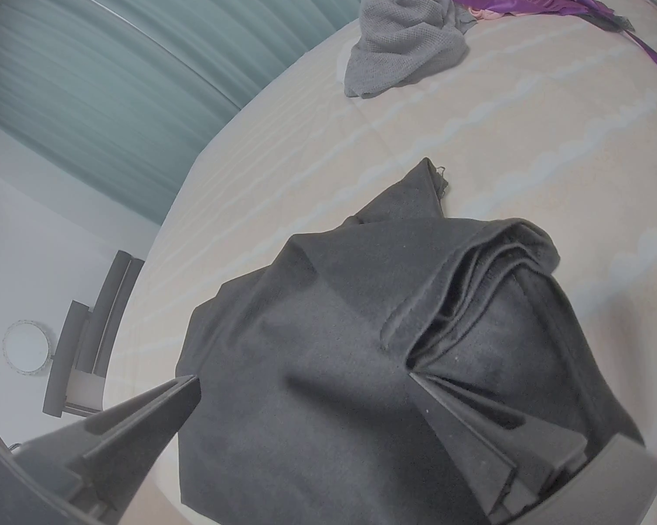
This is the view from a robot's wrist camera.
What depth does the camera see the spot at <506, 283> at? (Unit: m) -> 0.086 m.
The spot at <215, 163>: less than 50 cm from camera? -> No.
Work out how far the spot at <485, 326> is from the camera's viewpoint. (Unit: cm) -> 8.5 cm.
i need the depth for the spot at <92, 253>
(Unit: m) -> 1.451 m.
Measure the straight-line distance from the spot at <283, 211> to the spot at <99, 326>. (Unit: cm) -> 222.2 cm.
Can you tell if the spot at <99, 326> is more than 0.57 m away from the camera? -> Yes.
